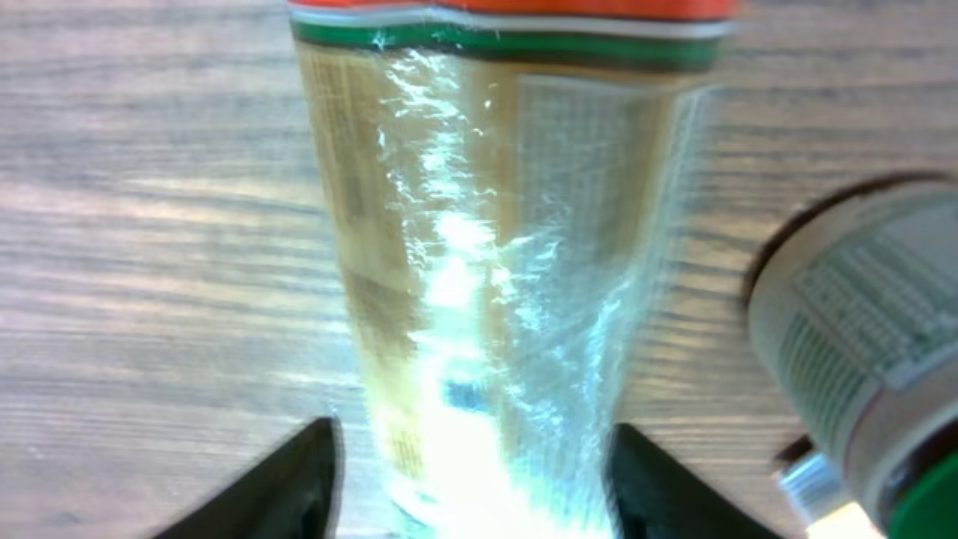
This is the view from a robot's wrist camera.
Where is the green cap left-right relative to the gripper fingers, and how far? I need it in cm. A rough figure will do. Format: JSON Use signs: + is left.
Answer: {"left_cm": -8}
